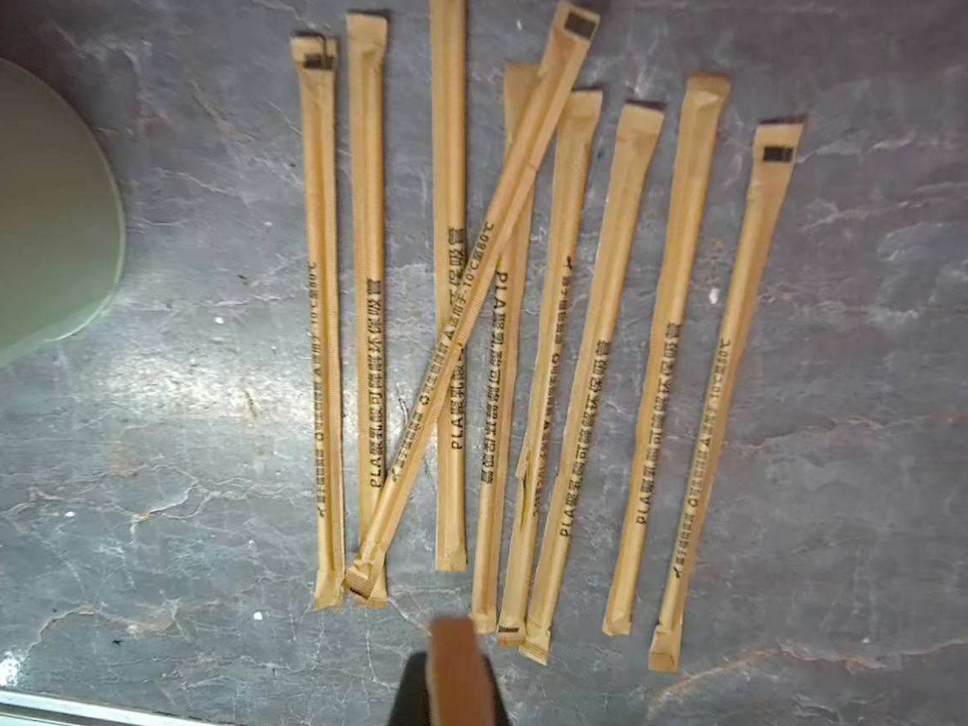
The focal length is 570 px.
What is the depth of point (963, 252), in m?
0.22
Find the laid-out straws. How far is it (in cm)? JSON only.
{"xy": [599, 326], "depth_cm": 23.3}
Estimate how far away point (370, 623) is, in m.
0.29
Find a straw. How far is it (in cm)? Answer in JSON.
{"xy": [456, 652], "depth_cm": 8.8}
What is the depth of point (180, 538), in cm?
28.0
